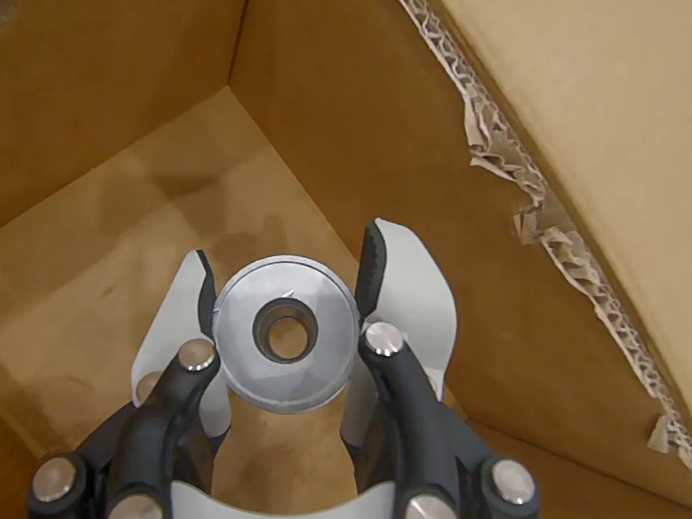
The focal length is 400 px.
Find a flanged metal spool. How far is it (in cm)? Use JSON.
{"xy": [303, 306], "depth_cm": 11.4}
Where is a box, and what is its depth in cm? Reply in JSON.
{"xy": [91, 44], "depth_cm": 14.4}
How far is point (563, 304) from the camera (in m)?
0.152
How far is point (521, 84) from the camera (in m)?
0.134
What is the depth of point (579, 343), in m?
0.158
